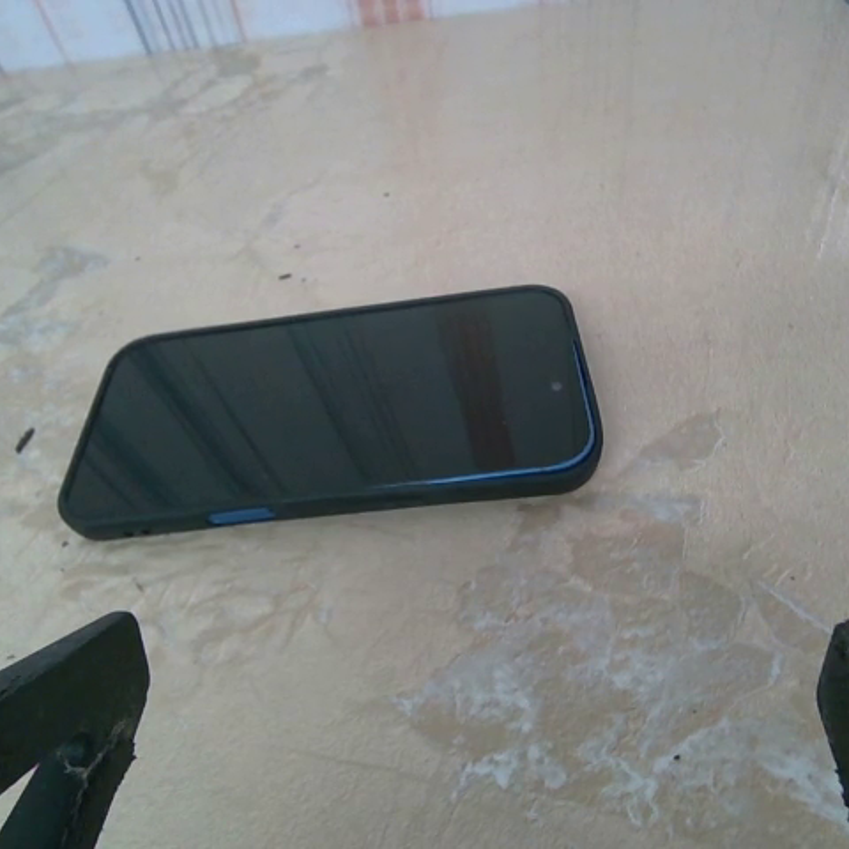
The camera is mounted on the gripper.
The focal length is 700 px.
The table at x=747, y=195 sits 26.6 centimeters from the camera.
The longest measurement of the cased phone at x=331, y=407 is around 15.1 centimeters.
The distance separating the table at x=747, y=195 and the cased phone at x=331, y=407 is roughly 18.0 centimeters.
